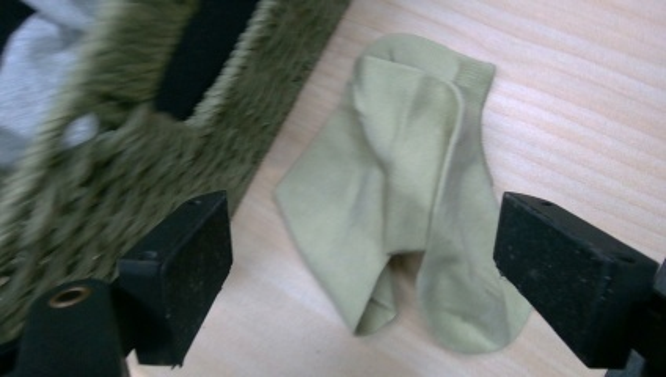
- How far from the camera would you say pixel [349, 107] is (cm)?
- Approximately 19 centimetres.
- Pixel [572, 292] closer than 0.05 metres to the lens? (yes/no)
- No.
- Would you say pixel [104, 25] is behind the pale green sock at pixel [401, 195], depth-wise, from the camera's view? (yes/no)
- No.
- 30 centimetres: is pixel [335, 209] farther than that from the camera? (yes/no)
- No.
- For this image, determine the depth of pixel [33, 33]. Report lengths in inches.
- Approximately 7 inches.
